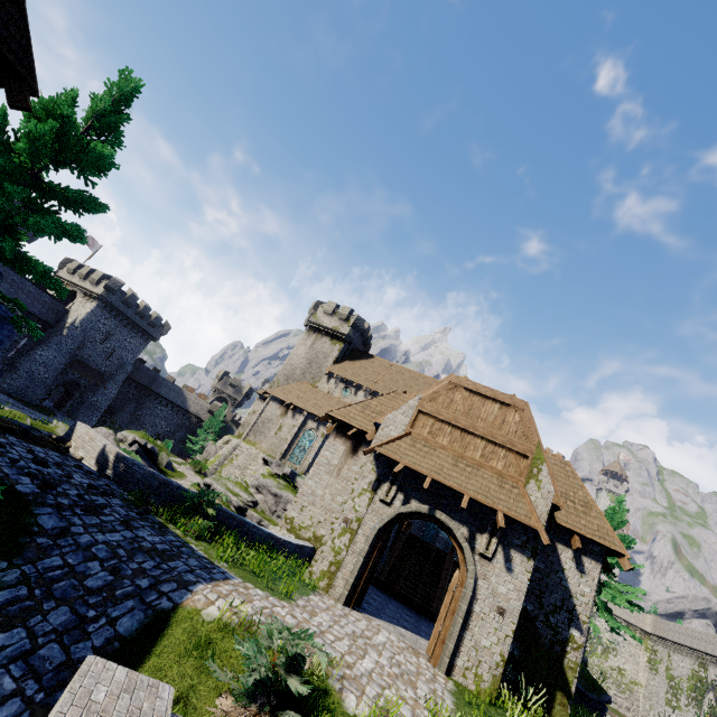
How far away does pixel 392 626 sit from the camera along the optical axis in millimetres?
12258

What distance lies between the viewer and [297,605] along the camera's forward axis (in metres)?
9.20

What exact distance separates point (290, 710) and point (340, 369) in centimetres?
3801

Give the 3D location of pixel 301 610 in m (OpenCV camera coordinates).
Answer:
(-1.43, 6.34, 9.04)

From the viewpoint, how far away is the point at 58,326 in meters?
44.2

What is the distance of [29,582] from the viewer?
18.7ft

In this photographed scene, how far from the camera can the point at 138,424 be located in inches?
2191

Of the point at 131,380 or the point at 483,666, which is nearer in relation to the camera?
the point at 483,666

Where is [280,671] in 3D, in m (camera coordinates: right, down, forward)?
(-1.16, 4.66, 5.34)

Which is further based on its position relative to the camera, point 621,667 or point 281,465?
point 621,667

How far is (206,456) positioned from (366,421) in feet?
90.2

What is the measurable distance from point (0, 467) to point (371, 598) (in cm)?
1328

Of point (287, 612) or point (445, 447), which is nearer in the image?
point (287, 612)

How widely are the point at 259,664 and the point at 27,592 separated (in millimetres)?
3817

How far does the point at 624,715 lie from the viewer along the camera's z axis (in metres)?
56.3

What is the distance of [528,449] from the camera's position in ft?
42.2

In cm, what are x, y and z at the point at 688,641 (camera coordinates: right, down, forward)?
(4789, 4106, 5203)

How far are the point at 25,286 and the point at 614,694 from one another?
102 metres

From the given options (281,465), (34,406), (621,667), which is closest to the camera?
(281,465)

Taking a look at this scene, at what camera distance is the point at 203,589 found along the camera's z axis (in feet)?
23.1

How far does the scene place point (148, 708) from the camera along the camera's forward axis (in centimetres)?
357

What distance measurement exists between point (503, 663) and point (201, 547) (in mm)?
9127

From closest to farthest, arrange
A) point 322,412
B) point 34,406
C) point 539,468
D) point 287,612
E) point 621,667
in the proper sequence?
1. point 287,612
2. point 539,468
3. point 322,412
4. point 34,406
5. point 621,667
